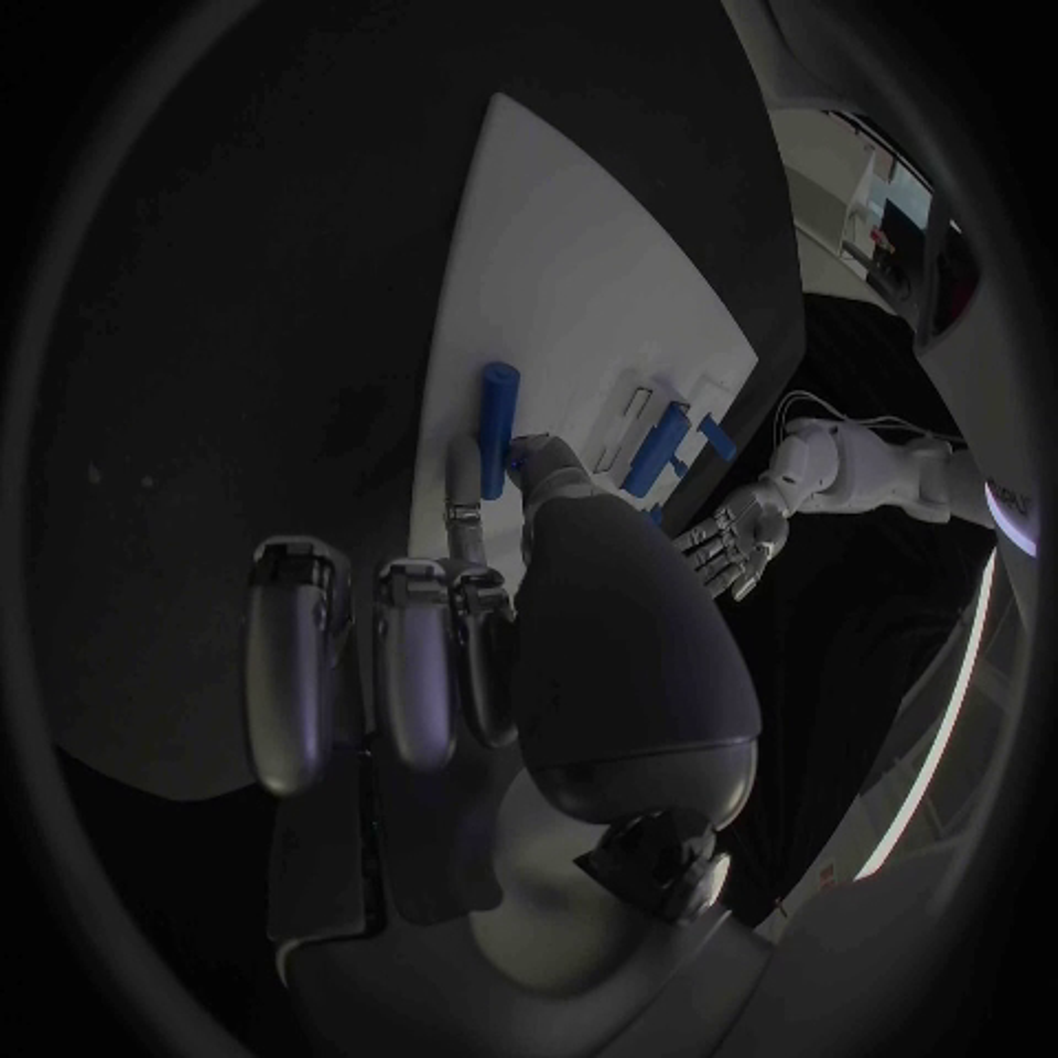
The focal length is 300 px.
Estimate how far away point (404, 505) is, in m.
0.137
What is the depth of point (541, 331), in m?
0.110
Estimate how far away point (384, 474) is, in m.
0.119
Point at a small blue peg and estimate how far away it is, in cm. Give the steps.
Location: (499, 426)
Opposite edges: (494, 499), (501, 363)
Apparent span = sqrt((501 - 494)^2 + (499 - 363)^2) = 136 px
True span: about 5.3 cm
Depth = focal length * true span / apparent span = 300 * 5.3 / 136 = 11.7 cm
